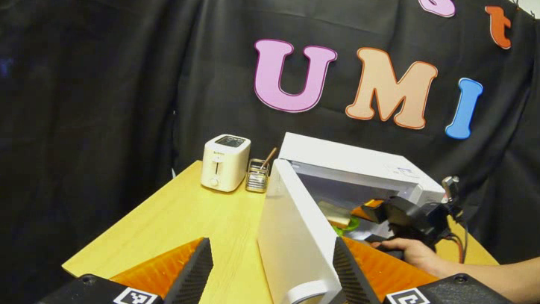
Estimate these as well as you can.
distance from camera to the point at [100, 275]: 31.2 cm.
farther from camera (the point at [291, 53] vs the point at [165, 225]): The point at [291, 53].
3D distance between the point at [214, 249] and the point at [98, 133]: 52.6 cm.
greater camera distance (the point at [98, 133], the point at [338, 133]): The point at [338, 133].
